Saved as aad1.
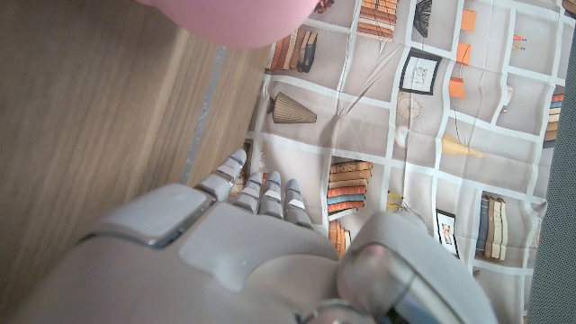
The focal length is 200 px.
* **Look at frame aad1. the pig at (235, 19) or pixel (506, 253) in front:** The pig at (235, 19).
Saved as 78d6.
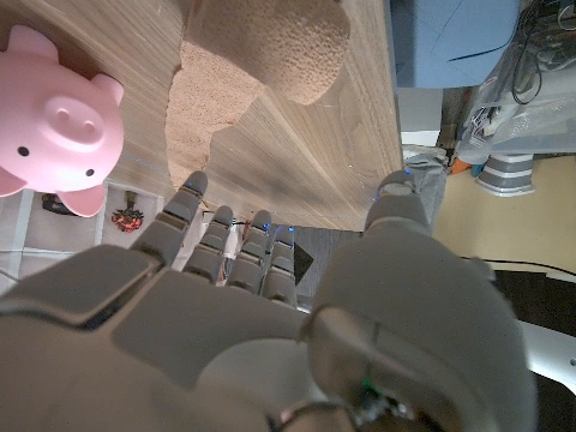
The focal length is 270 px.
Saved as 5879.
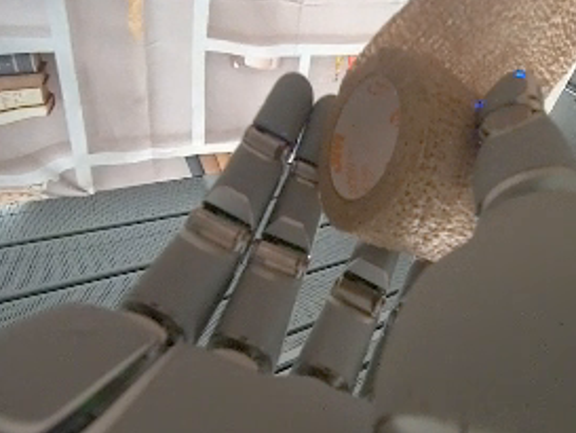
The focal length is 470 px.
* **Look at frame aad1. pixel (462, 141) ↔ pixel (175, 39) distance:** 27.3in.
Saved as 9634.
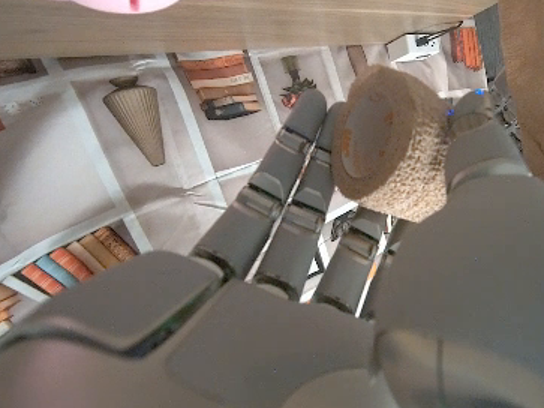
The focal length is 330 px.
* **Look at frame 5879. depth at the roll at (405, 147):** 4.4in.
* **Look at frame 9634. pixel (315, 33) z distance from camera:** 27.4in.
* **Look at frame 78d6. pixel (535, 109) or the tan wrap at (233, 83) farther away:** Pixel (535, 109).
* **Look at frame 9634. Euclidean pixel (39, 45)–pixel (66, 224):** 9.1in.
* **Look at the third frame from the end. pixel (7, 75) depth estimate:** 7.4in.
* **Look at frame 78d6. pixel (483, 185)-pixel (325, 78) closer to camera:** Pixel (325, 78).
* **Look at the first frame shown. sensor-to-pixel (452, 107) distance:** 21.7in.
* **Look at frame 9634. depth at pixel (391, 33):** 31.2in.
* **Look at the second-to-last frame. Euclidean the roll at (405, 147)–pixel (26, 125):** 24.5in.
